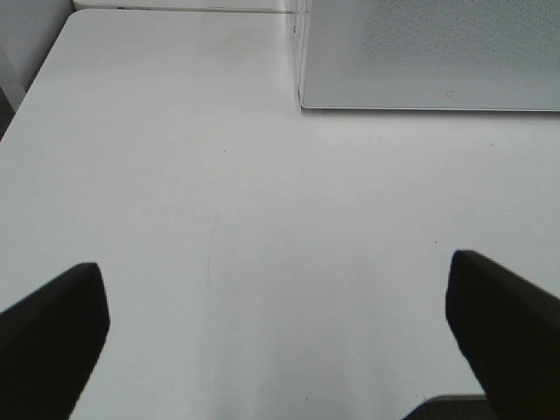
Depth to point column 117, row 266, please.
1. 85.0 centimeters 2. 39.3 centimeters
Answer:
2.
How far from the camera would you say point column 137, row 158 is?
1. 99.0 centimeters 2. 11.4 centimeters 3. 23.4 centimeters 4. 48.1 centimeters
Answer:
4.
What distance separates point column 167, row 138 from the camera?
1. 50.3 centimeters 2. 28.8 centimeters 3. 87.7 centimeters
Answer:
1.
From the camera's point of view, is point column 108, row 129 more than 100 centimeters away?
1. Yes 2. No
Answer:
2.
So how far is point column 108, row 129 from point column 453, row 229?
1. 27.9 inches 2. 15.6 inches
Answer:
2.
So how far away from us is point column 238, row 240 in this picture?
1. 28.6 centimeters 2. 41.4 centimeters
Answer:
2.
